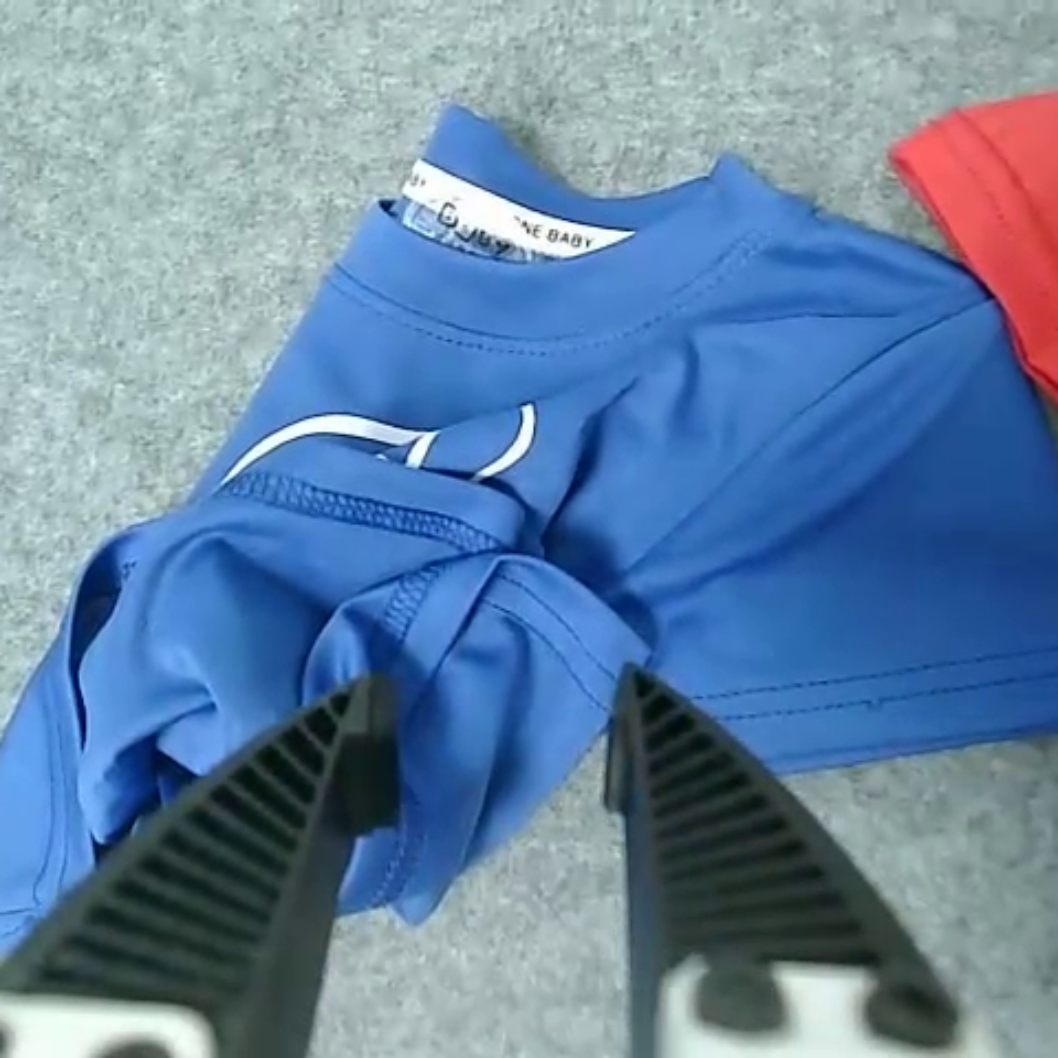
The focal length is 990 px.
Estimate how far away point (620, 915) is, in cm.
24.5
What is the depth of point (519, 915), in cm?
25.1
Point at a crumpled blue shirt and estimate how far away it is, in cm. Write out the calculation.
Position in the image: (790, 483)
Edge pixels: (62, 621), (1013, 348)
Span in pixels = √((1013 - 62)² + (621 - 348)²) = 989 px
True span ≈ 23.9 cm
Distance from the camera = focal length × true span / span in pixels = 990 × 23.9 / 989 = 23.9 cm
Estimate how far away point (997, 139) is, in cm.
23.7
